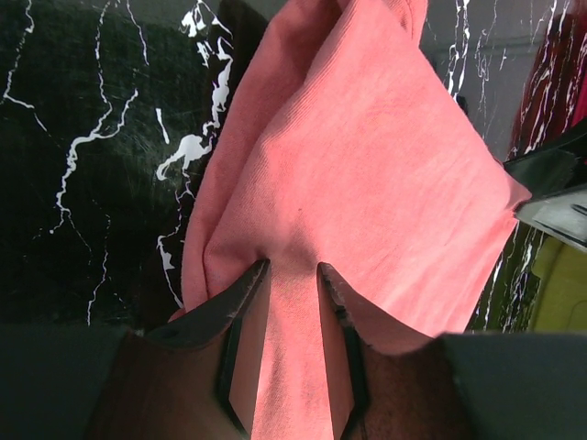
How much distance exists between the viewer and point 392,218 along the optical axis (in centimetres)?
18.6

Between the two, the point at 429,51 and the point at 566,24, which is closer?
the point at 429,51

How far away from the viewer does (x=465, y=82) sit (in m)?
0.244

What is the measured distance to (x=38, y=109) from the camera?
93 millimetres

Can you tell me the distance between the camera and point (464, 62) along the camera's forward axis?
0.237m

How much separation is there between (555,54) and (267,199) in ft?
1.263

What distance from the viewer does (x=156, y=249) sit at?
0.125 metres

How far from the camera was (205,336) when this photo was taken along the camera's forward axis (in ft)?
0.228

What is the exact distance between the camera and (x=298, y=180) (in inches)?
5.57

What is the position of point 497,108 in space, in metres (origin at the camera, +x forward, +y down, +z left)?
(0.293, -0.095, -0.168)

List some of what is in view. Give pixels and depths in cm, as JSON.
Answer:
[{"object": "pink cloth", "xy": [368, 157], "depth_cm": 16.4}]

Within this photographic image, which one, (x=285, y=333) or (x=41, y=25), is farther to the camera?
(x=285, y=333)

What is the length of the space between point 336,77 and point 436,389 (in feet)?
0.403

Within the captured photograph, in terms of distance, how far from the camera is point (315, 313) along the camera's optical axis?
17.0 centimetres

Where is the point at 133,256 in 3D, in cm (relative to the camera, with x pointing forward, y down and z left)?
(12.0, 1.1, 5.4)

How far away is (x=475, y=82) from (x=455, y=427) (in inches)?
10.95

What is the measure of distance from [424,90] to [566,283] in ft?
1.630

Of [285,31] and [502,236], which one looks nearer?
[285,31]
